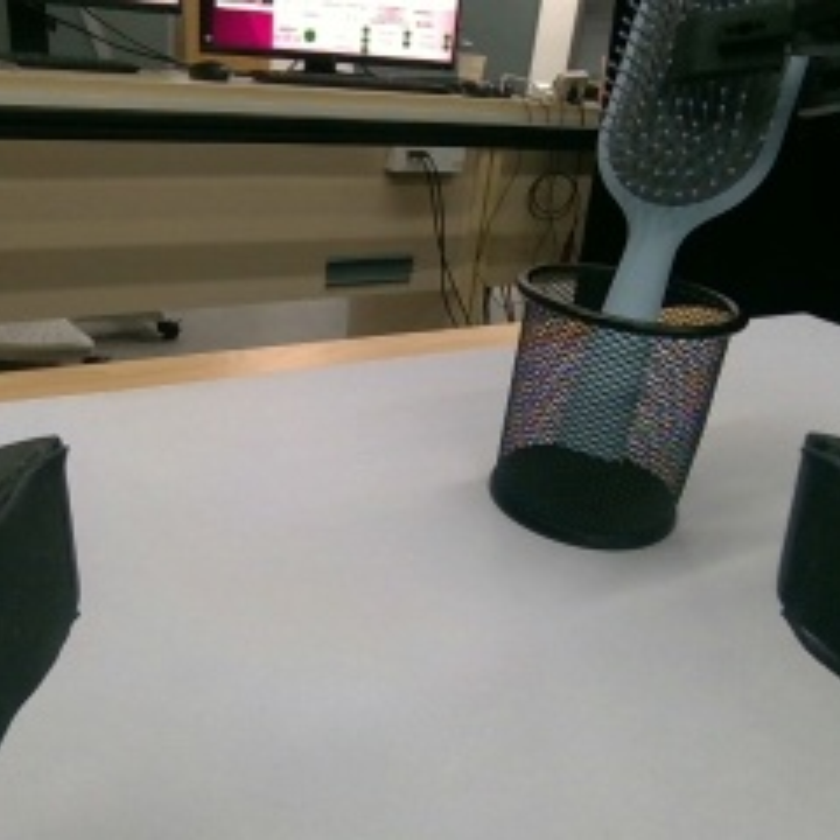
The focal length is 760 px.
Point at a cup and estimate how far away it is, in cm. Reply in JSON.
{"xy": [614, 376], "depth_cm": 28.1}
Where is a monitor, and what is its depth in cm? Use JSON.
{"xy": [355, 36], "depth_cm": 170.7}
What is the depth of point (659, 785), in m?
0.207
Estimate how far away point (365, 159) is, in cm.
151.5
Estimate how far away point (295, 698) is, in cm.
22.8
